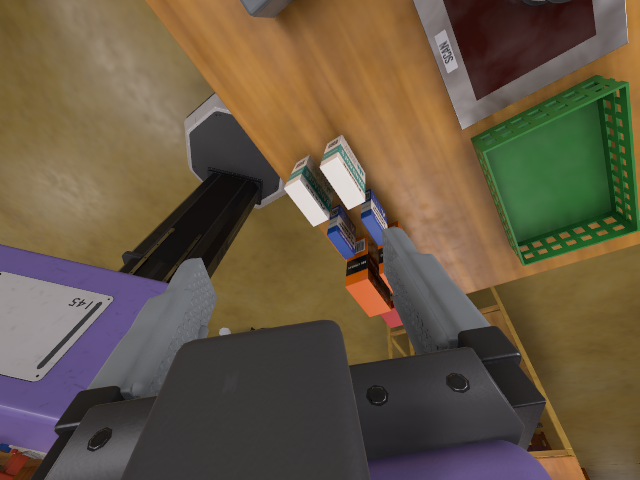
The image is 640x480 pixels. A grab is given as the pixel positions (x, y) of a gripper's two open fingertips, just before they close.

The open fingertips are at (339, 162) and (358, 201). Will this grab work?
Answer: No

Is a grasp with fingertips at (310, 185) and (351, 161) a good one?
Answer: No

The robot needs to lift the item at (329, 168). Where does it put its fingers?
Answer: [[324, 187], [368, 167]]

